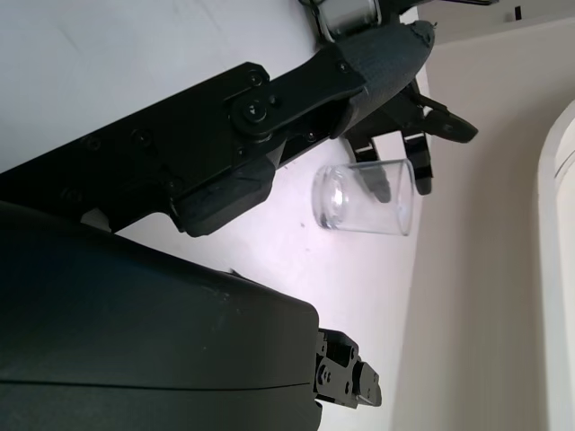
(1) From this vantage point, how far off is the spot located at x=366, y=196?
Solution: 276 mm
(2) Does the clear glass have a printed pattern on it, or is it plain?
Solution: The clear glass is plain and see-through, with no printed pattern.
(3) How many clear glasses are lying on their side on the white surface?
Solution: Just one.
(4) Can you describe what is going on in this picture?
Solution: Black robotic parts with jointed fingers reach in over a pale, smooth surface. A clear, empty glass appears on its side near another dark gripper, and part of another shiny object shows at the top. A plain light-coloured area and a curved white edge are on the right.
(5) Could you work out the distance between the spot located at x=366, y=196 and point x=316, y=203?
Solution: 50 mm
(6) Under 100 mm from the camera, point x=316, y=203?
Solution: no
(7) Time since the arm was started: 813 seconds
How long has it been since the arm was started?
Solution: It has been 813 seconds since the arm was started.
